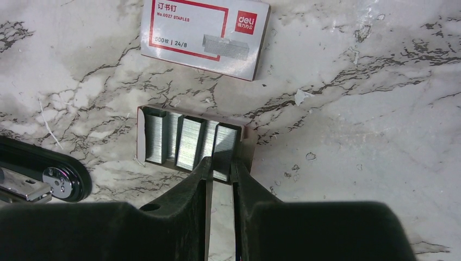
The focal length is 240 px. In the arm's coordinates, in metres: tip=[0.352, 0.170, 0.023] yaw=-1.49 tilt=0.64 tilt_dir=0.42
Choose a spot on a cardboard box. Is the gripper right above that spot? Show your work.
Cardboard box: pixel (204, 35)
Where the gripper would land: (223, 161)
Error right in the image ≈ -0.008 m
Error up in the image ≈ 0.074 m
Image right, in the arm's axes = (cos(yaw), sin(yaw)) = (cos(-1.49), sin(-1.49)) = (0.081, -0.997)
Image up, in the arm's axes = (-sin(yaw), cos(yaw)) = (0.997, 0.081)
Move = error right × image right + error up × image up = -0.008 × (0.081, -0.997) + 0.074 × (0.997, 0.081) = (0.073, 0.014) m
Goal = tip + move = (0.352, 0.170) + (0.073, 0.014) = (0.425, 0.184) m
Length of the move = √(0.073² + 0.014²) = 0.074 m
Lined up (within 0.02 m)? 0.074 ≥ 0.02, so no
